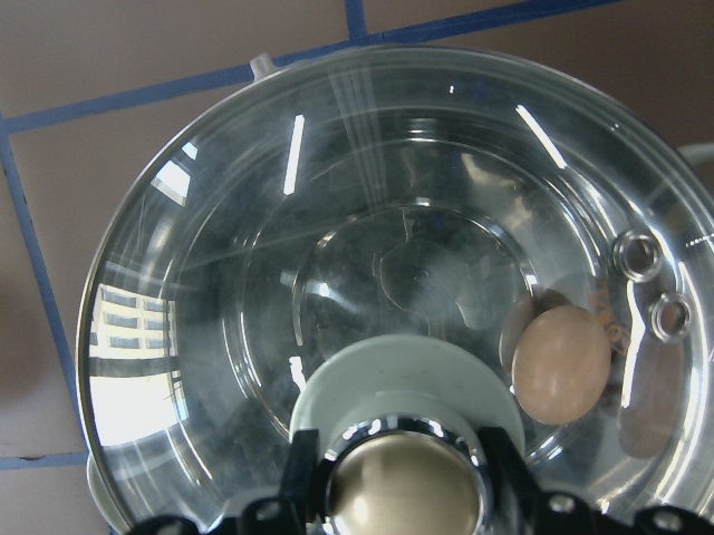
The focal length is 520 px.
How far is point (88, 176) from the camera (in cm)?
33.5
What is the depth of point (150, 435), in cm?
21.6
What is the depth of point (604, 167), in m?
0.189
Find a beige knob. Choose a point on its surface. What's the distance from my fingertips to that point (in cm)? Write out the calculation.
Where the fingertips would meet: at (398, 457), depth ≈ 16.0 cm
Beige knob: at (399, 484), depth ≈ 13.0 cm
Forward = object depth − fingertip depth = 13.0 − 16.0 = -3.0 cm
Right of the fingertips ≈ -0.2 cm
Down from the fingertips ≈ -0.5 cm
Distance = √(forward² + right² + down²) = √((-3.0)² + (-0.2)² + (-0.5)²) = 3.0 cm
